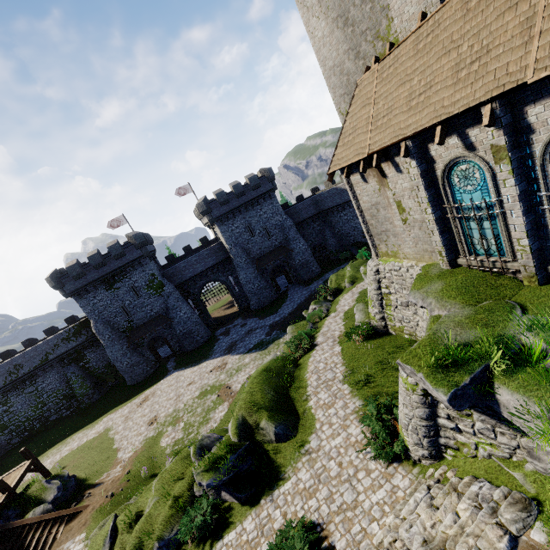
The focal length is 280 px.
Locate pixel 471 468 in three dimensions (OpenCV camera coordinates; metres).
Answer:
(5.79, 5.71, 8.10)

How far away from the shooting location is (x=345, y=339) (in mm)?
18891

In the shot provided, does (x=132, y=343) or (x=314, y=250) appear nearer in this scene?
(x=132, y=343)

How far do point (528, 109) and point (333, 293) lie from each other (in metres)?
22.5

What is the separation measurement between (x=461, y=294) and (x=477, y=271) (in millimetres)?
1443

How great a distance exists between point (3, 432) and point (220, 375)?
32911mm

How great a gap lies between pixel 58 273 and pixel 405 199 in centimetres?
3782

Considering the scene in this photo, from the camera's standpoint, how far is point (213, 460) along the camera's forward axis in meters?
12.7

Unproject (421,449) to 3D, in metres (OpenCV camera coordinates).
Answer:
(4.95, 5.88, 9.30)

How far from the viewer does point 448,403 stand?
6.88m

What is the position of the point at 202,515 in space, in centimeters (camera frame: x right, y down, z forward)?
(-319, 1054, 1206)

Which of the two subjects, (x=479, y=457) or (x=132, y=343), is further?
(x=132, y=343)

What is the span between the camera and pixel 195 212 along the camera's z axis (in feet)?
143

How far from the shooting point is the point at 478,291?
9.82 m

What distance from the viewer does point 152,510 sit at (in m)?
13.1

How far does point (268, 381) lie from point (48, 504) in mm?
16197

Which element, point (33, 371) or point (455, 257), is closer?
point (455, 257)

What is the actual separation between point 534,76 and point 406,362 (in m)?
7.73

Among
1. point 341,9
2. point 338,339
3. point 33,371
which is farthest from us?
point 33,371

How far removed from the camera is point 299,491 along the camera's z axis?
10961 mm

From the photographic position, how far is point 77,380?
3678 centimetres

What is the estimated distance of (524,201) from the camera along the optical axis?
8.05 meters

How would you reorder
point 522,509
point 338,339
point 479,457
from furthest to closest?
point 338,339 > point 479,457 > point 522,509
